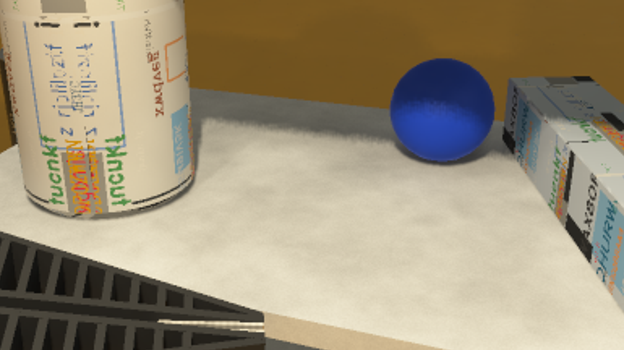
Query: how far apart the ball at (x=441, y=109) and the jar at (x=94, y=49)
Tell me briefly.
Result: Looks like 17.9 cm.
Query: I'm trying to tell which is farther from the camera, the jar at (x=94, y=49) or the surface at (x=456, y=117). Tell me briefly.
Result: The surface at (x=456, y=117), by depth.
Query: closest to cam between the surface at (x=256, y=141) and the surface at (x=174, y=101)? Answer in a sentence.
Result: That's the surface at (x=174, y=101).
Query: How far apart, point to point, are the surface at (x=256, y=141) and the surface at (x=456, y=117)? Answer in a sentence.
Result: My estimate is 12.4 cm.
